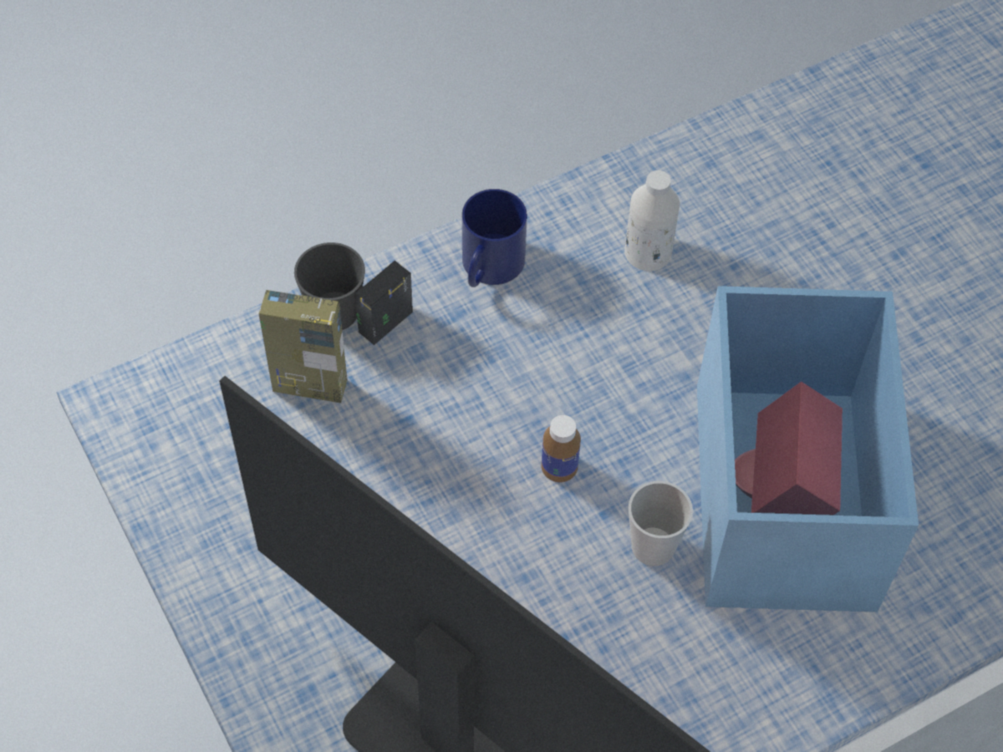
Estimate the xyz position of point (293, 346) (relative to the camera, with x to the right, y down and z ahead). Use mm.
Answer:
(-246, -35, 2085)

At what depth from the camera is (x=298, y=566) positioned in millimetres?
1911

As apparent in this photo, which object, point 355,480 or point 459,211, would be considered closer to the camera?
point 355,480

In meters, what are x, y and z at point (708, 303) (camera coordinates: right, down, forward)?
(0.266, -0.093, 2.267)

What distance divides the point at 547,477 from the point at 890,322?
448 mm

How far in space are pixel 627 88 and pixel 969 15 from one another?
123.5 cm

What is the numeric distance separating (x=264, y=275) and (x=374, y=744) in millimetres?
1647

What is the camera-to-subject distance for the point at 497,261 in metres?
2.23

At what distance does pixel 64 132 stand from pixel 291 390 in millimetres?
1659

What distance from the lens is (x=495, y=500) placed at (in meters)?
2.11

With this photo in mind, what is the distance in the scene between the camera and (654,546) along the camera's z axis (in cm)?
200.7

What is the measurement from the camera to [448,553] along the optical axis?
157.6cm

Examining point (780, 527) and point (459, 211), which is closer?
point (780, 527)

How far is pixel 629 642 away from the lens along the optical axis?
2016mm

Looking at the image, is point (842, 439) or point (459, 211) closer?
point (842, 439)

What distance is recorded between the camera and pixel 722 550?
1915 mm

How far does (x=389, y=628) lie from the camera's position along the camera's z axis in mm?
1838
